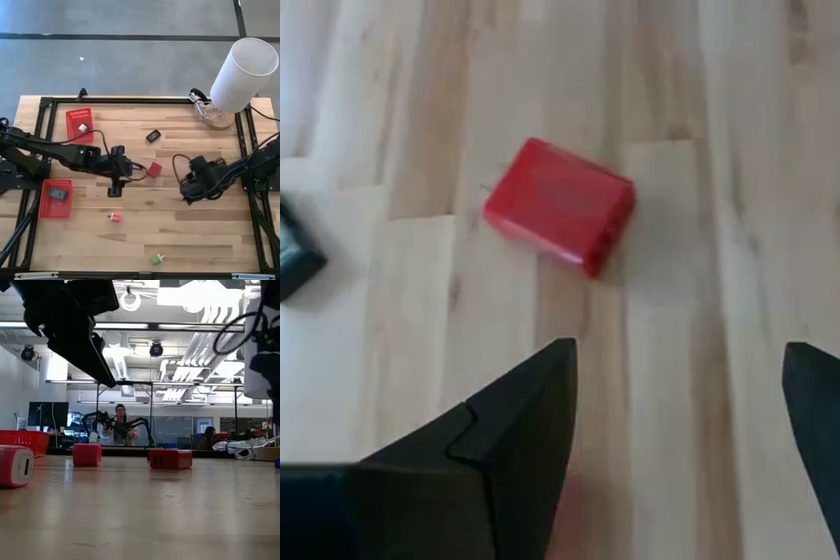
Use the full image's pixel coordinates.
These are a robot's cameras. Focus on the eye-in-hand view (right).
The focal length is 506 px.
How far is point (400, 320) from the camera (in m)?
0.24
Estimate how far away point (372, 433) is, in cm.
23.0
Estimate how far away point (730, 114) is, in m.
0.26
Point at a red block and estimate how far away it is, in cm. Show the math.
Pixel: (557, 204)
Edges: (502, 176), (621, 233)
Apparent size = √((621 - 502)² + (233 - 176)²) = 132 px
True size ≈ 6.0 cm
Distance = focal length · true size / apparent size = 506 · 6.0 / 132 = 23.0 cm
